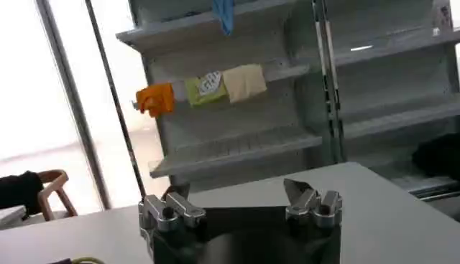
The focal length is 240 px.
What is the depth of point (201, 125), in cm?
157.0
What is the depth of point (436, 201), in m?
1.117
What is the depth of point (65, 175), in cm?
162.1
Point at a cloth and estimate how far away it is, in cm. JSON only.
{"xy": [243, 78], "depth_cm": 115.5}
